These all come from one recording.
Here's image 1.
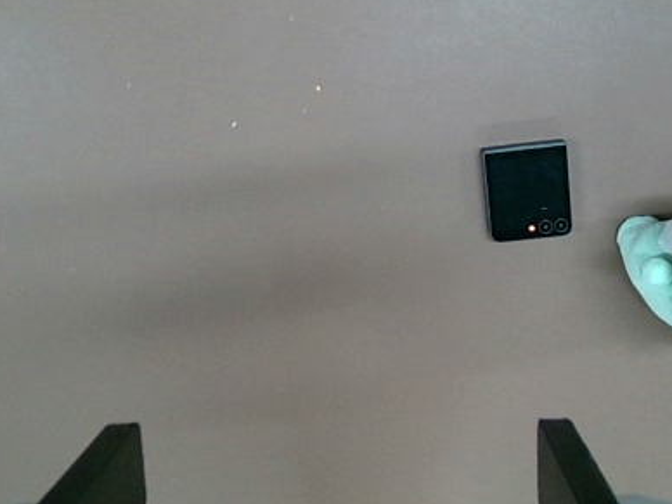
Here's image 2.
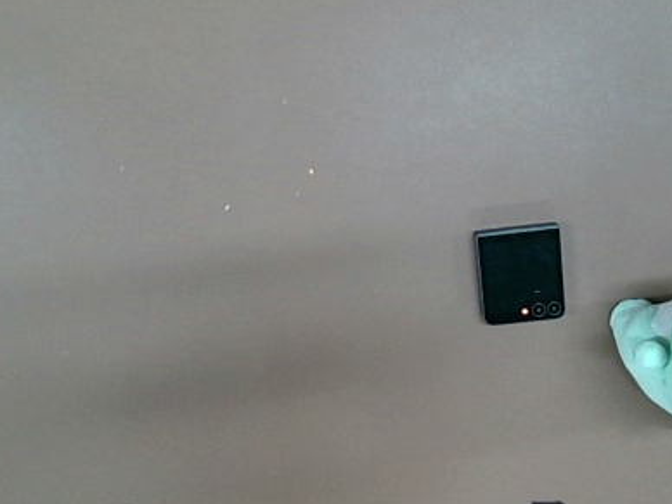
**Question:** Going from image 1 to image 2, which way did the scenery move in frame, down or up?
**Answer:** down

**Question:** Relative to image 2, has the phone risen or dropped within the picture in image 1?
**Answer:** risen

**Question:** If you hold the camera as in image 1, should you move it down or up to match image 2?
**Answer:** up

